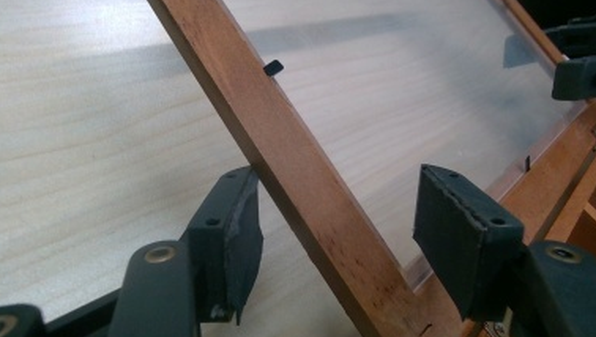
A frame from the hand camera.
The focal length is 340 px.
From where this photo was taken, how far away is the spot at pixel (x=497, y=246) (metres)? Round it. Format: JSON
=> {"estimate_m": 0.07}
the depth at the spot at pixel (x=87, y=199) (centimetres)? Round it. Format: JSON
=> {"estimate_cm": 13}
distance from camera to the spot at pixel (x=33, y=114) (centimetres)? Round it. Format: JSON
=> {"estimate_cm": 14}
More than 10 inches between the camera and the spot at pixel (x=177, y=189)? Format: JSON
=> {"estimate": false}
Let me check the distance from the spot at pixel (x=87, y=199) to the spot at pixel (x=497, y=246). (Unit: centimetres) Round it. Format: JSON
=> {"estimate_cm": 13}
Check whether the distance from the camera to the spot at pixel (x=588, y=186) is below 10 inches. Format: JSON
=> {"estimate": true}
